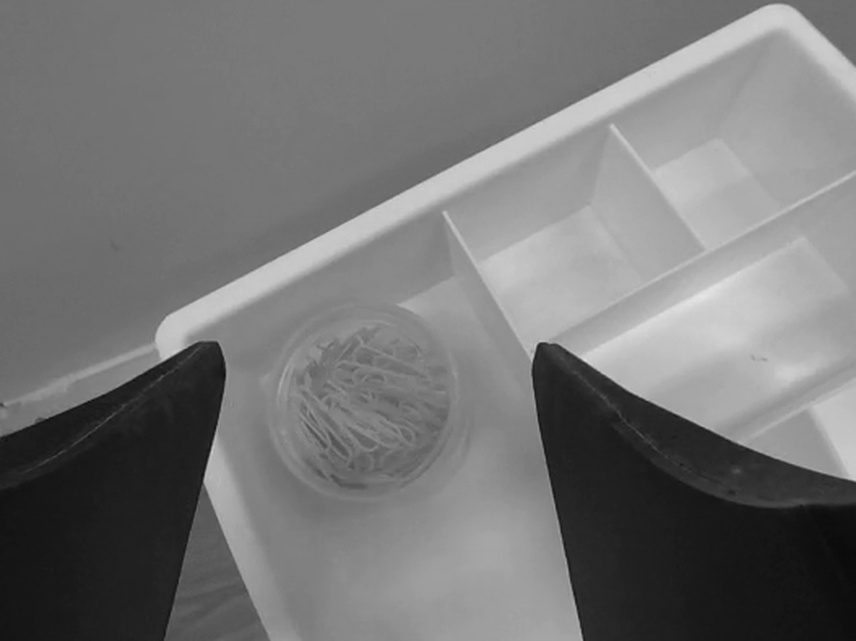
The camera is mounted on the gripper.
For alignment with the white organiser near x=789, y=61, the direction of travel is right.
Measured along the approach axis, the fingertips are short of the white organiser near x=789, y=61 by 10.8 cm.
